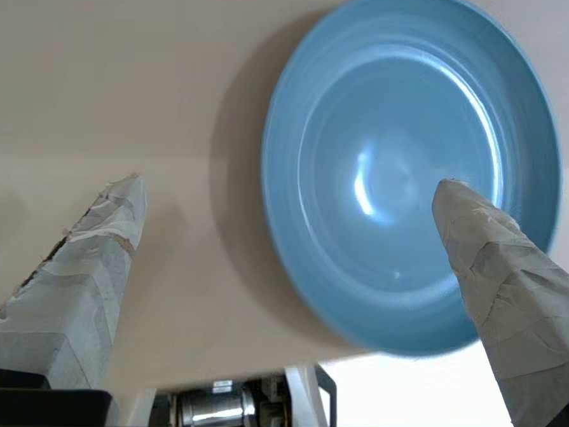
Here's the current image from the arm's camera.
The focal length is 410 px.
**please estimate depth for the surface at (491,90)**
It's roughly 251 mm from the lens.

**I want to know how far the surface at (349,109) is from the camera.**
Looks like 225 mm.

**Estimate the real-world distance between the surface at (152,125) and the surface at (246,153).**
Best guess: 46 mm.

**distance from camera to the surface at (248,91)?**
The depth is 203 mm.

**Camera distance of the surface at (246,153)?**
203 mm or so.

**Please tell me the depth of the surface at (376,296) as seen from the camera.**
Approximately 231 mm.

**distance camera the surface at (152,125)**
Around 184 mm.

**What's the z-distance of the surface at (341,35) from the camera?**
Approximately 206 mm.

